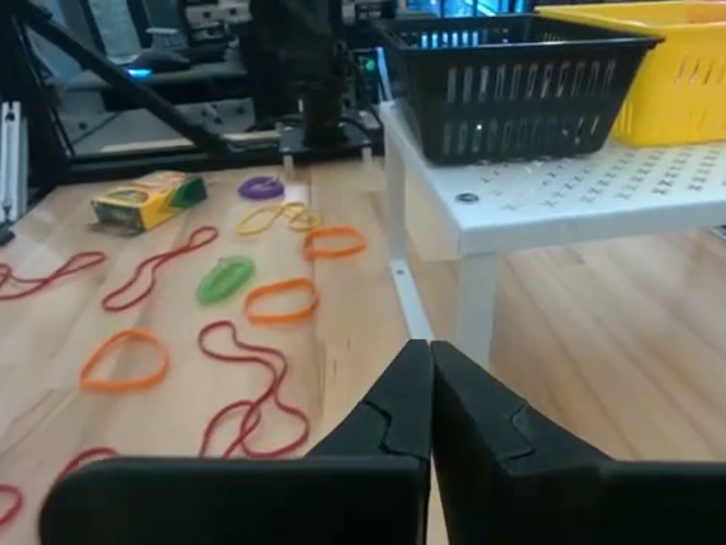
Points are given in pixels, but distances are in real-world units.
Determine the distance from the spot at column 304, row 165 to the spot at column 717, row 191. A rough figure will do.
~0.55 m
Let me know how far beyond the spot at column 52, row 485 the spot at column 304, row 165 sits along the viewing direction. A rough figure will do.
~0.42 m
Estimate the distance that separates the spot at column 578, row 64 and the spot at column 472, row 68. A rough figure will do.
~0.04 m
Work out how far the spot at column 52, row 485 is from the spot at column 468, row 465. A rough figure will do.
~0.27 m
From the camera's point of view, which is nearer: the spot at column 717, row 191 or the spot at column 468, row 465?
The spot at column 468, row 465
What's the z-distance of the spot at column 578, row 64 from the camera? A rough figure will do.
~0.20 m
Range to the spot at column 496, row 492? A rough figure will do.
~0.06 m
